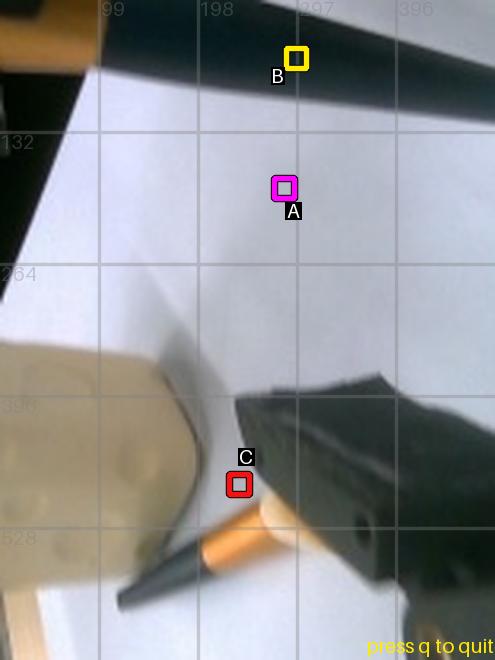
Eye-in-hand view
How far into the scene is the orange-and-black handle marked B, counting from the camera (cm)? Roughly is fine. around 11 centimeters
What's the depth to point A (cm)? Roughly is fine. around 29 centimeters
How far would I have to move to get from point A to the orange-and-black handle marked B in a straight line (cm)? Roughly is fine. around 18 centimeters
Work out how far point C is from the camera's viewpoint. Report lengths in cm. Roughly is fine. around 29 centimeters
